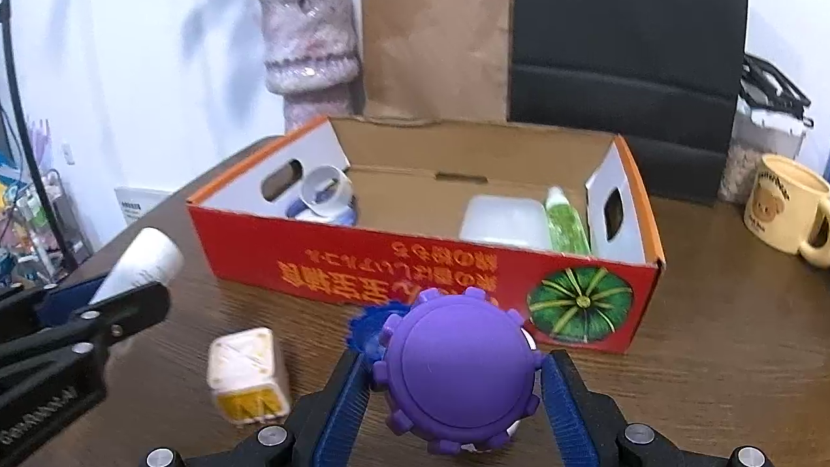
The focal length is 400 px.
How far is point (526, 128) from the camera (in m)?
0.381
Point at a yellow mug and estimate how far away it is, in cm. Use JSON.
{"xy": [789, 208], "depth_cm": 29.3}
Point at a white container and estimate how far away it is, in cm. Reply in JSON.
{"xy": [505, 221], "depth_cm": 28.1}
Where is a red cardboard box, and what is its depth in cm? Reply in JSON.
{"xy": [397, 266], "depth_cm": 22.6}
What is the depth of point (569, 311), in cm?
21.5
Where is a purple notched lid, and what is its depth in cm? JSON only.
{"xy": [459, 377], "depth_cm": 10.7}
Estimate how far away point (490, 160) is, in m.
0.411
